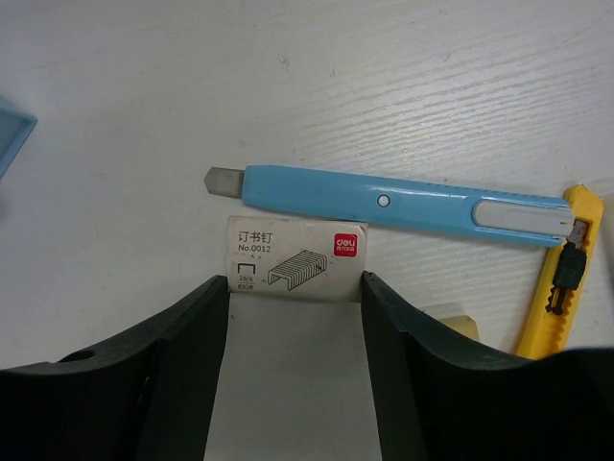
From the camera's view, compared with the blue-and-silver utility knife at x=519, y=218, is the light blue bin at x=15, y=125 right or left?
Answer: Left.
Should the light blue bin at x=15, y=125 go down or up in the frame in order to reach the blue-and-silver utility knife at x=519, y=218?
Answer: Down.
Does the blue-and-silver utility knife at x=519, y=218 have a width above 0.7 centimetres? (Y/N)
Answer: Y.
